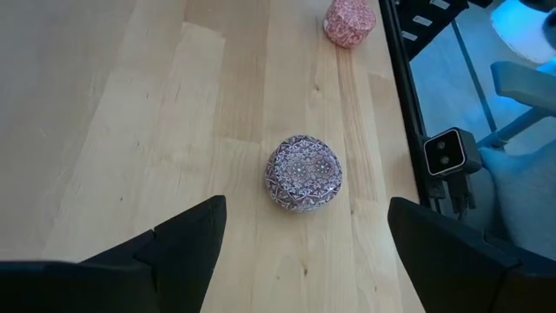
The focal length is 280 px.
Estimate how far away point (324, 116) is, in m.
0.32
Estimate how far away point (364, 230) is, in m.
0.28
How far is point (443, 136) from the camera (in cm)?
31.6
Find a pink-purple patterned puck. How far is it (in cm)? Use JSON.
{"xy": [303, 172], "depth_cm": 23.1}
